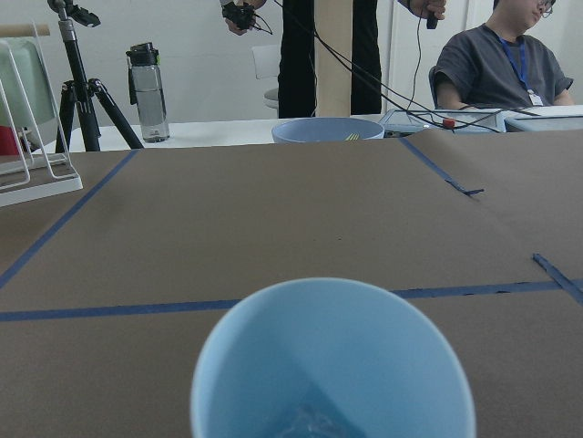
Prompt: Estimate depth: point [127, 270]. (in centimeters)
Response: 32.7 centimeters

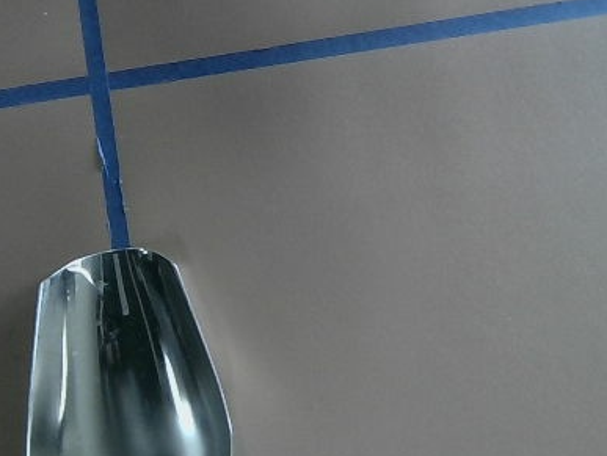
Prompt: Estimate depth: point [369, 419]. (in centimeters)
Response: 37.8 centimeters

